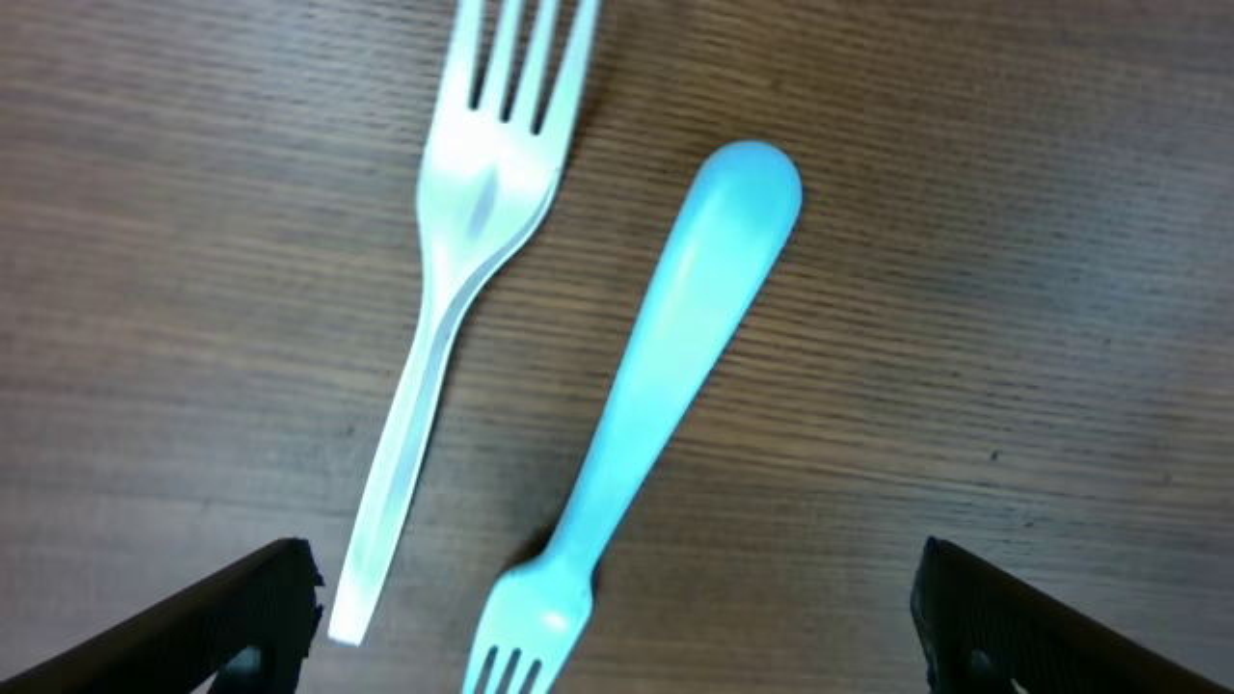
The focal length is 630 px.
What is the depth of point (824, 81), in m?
0.128
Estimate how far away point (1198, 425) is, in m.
0.152
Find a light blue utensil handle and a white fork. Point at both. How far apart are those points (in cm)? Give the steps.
Light blue utensil handle: pixel (743, 201), depth: about 12.7 cm
White fork: pixel (494, 160), depth: about 13.0 cm
Gap in the image plane: about 5.2 cm
Depth gap = 13.0 - 12.7 = 0.3 cm
Distance = sqrt(gap in the image plane^2 + depth gap^2) = sqrt(5.2^2 + 0.3^2) = 5.2 cm
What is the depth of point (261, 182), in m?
0.135
